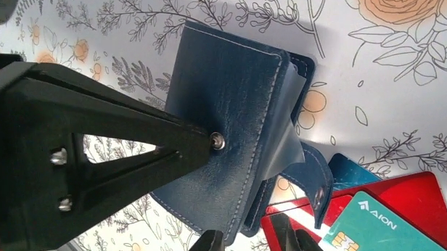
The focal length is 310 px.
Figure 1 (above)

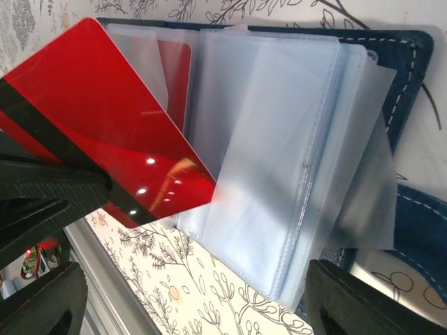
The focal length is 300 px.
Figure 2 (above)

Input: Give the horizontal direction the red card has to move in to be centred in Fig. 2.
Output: right
